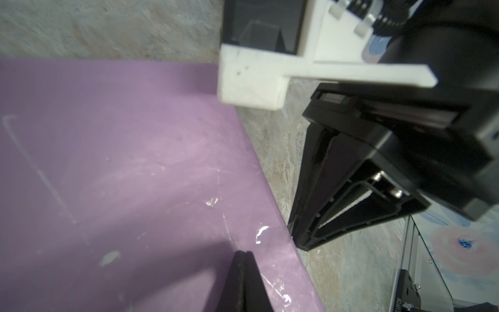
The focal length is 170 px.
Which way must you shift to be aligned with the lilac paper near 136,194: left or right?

Left

